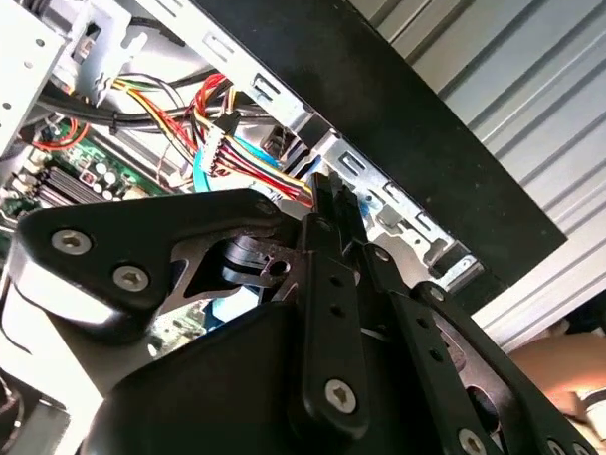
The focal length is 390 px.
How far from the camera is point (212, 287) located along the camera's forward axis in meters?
0.11

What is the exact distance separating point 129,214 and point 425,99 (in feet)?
0.38

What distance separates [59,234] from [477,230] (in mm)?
163

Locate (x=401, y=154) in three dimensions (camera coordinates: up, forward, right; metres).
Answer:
(0.029, 0.160, 0.040)

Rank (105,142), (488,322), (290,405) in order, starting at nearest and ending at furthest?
(290,405), (105,142), (488,322)

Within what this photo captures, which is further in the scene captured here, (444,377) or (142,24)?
(142,24)

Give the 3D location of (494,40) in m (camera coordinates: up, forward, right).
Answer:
(0.146, 0.305, 0.149)

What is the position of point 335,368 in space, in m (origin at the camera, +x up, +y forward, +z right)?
(-0.025, 0.069, 0.006)

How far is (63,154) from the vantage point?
311 millimetres

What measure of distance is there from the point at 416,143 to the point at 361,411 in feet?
0.39

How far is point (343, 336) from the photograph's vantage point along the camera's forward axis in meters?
0.08

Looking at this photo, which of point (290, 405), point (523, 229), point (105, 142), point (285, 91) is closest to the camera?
point (290, 405)

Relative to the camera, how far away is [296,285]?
96 mm

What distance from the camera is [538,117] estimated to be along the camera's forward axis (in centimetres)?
33.5

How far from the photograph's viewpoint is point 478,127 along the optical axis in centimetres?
33.7

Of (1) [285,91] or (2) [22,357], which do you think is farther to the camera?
(1) [285,91]

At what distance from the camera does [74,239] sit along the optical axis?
7.3 cm

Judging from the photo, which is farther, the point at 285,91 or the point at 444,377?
the point at 285,91

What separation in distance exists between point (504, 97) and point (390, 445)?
1.095ft

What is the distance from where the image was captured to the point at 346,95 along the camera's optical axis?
0.15 m

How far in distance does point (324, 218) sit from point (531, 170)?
0.31 meters

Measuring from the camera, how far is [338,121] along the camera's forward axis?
0.15m

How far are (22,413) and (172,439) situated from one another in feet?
1.30
